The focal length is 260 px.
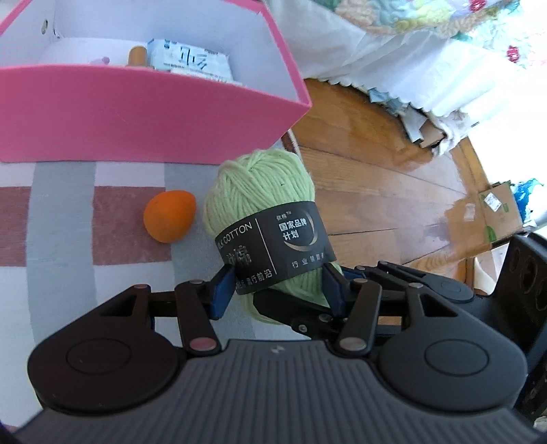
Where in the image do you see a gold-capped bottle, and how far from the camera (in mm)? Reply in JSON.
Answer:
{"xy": [137, 56], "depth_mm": 219}

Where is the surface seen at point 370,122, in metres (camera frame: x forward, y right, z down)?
(0.574, 0.231, -0.223)

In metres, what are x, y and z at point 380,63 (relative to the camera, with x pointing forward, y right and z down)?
(0.477, 0.237, -0.340)

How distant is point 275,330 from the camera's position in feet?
0.745

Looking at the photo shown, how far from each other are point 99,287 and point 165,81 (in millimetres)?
158

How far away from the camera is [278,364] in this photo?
0.054 m

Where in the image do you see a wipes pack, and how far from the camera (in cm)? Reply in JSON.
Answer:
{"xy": [190, 63], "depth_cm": 26.9}

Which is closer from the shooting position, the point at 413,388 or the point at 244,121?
the point at 413,388

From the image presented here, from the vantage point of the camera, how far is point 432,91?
473 mm

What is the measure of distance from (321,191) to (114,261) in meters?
0.276

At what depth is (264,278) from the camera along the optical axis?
135mm

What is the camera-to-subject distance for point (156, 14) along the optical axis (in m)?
0.226

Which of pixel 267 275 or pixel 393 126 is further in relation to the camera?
pixel 393 126

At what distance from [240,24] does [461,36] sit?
508mm

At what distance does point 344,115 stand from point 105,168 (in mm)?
459

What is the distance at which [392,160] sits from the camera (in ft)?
1.856

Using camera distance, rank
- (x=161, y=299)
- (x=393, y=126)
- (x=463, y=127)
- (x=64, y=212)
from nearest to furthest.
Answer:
(x=161, y=299) → (x=64, y=212) → (x=393, y=126) → (x=463, y=127)

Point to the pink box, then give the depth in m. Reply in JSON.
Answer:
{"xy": [137, 120], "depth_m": 0.160}

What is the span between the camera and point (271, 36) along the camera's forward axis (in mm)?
251

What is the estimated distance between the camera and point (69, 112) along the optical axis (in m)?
0.123

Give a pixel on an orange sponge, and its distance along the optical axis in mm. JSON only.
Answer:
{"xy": [169, 220], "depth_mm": 181}
